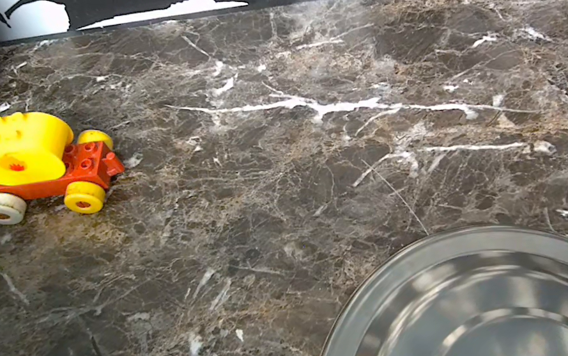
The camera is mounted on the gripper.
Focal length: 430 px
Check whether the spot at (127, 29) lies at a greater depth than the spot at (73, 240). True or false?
True.
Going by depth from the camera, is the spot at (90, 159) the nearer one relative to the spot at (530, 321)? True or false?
False.
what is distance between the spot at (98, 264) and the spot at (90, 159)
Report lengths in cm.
Best guess: 7.5 centimetres.
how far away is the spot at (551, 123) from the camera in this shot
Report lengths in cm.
I'd estimate 34.6 centimetres.
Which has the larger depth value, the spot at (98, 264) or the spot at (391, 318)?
Probably the spot at (98, 264).
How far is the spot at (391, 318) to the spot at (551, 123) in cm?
About 21.4 centimetres apart.
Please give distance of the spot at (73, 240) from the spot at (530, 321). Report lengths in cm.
I get 33.6 centimetres.
